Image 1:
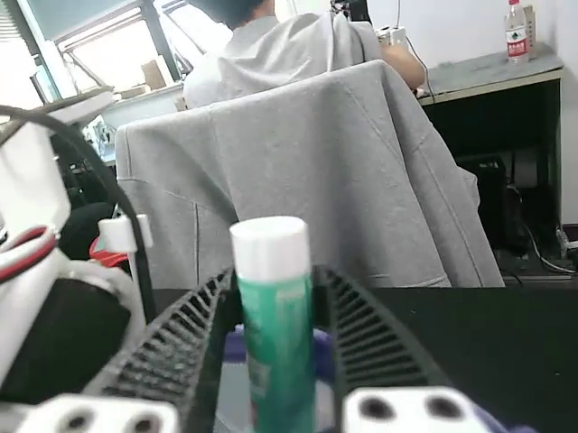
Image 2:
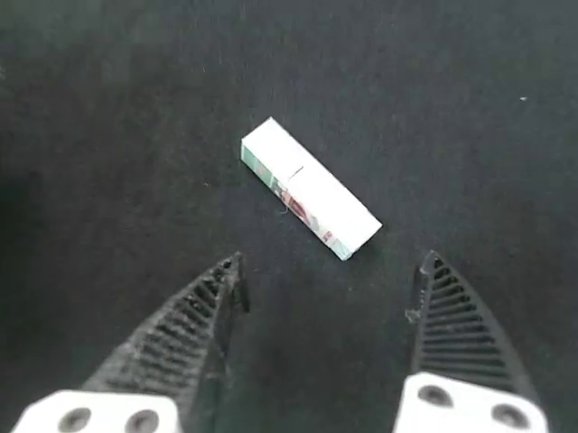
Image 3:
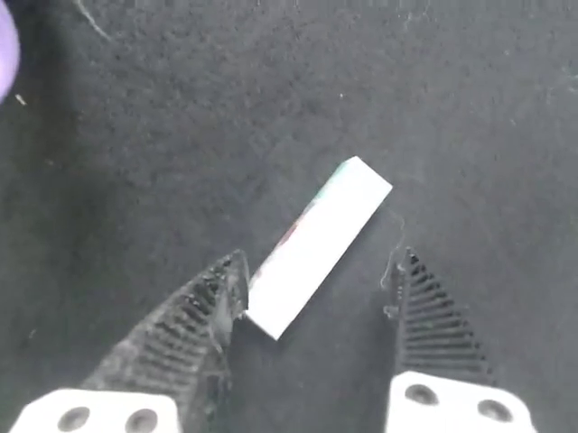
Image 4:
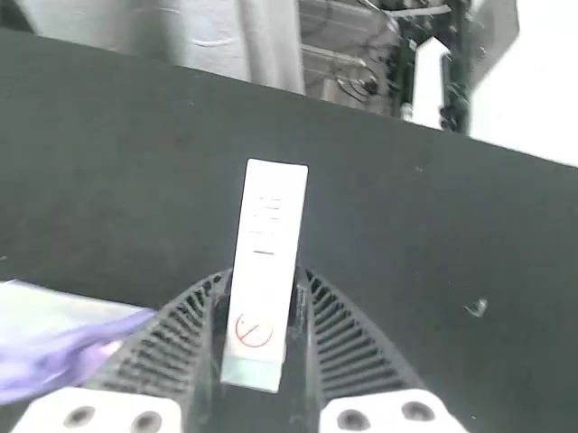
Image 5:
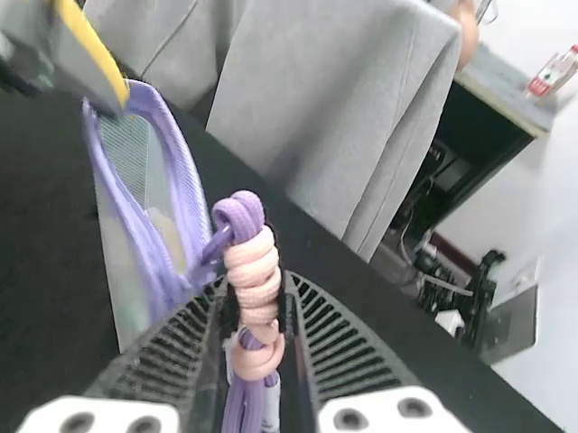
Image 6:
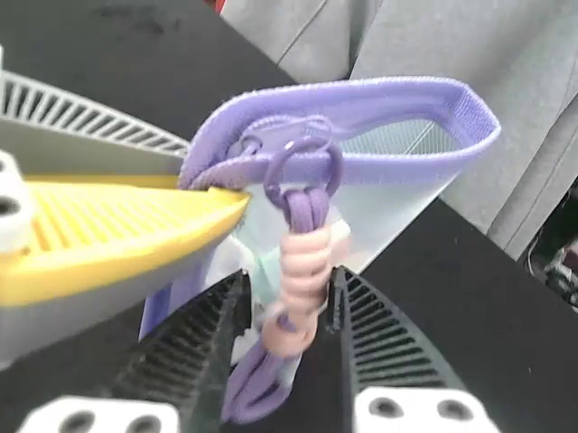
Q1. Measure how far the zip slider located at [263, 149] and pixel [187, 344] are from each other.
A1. About 6.4 cm

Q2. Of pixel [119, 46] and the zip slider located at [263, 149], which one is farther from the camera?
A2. Pixel [119, 46]

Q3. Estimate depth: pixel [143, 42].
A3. About 45.3 cm

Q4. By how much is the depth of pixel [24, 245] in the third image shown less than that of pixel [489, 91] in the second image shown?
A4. 6.9 cm

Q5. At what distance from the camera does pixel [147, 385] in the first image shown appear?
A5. About 8.4 cm

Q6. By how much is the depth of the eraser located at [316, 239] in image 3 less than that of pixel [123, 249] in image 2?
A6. 2.5 cm

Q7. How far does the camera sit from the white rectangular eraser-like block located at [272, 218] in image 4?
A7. About 12.1 cm

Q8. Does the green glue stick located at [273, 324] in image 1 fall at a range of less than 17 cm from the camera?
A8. Yes

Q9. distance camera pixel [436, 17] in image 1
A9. About 139.0 cm

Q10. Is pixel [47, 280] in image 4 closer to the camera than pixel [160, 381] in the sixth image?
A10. No

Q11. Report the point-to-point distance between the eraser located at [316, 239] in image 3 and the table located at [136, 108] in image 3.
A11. About 8.2 cm

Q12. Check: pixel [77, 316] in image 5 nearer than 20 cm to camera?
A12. No

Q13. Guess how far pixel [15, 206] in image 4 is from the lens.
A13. About 34.0 cm

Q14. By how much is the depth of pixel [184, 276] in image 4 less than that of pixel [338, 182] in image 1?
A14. 20.2 cm

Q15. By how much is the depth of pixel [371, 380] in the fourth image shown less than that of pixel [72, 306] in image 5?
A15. 22.8 cm

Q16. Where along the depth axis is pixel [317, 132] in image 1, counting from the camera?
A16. About 52.3 cm

